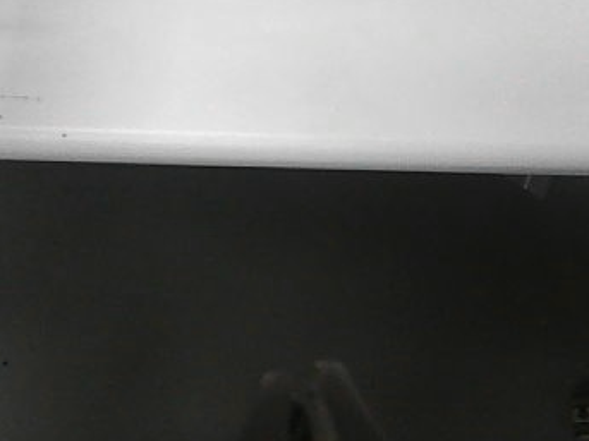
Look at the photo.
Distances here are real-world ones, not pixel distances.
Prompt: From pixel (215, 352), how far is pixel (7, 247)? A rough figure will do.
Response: Approximately 331 mm.

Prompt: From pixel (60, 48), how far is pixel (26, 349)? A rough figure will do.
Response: Approximately 802 mm.

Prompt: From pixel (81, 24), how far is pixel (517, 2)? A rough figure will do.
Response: Approximately 220 mm.

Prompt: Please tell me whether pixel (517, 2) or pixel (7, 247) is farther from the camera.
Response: Pixel (7, 247).

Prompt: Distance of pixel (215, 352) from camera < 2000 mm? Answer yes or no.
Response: Yes.

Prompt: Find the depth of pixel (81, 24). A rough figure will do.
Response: Approximately 422 mm.

